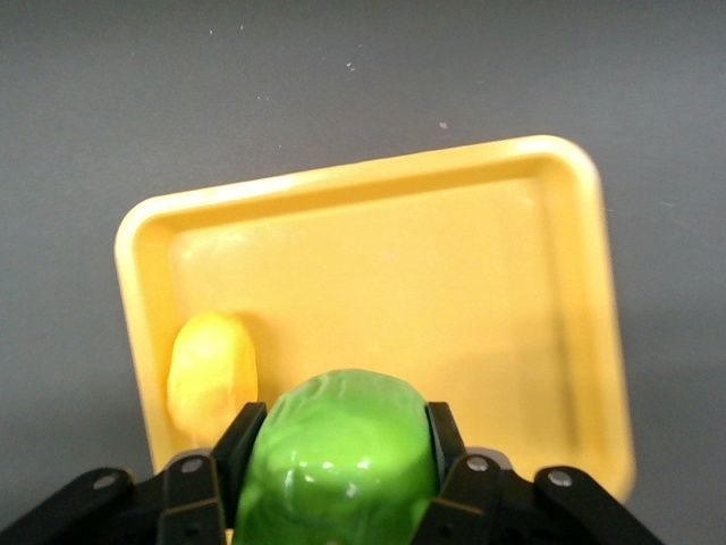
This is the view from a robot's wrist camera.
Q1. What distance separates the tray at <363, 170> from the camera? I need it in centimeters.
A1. I'd say 29.3cm.

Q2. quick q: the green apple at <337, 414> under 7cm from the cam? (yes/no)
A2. no

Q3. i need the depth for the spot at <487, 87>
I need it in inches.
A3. I'd estimate 12.1in.

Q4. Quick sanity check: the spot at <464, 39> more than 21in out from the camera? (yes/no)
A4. no

